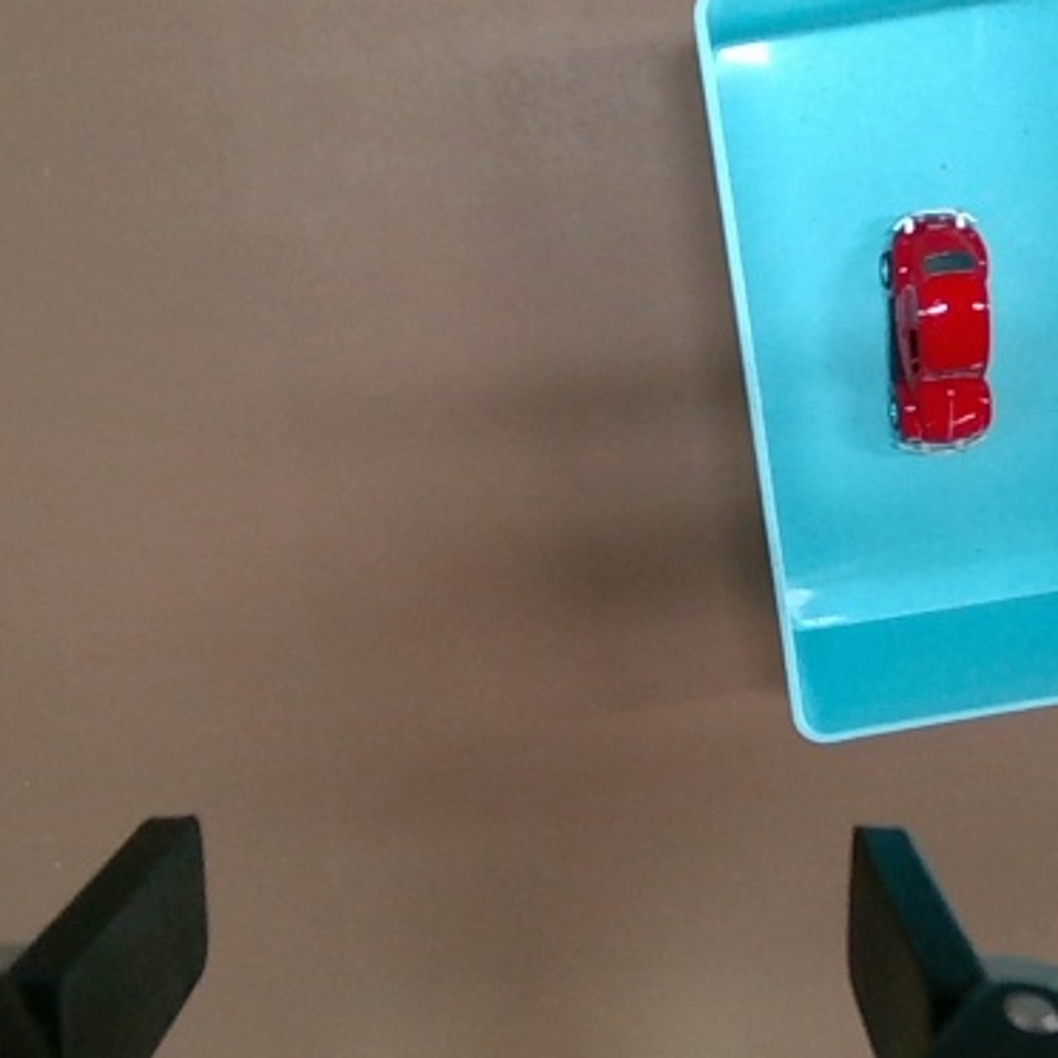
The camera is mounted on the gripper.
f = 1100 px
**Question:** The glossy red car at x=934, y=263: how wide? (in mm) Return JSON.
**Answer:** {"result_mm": 43}

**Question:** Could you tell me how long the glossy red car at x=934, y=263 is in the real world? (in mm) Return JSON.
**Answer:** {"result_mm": 111}

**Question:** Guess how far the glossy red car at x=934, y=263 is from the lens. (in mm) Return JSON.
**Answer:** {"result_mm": 497}

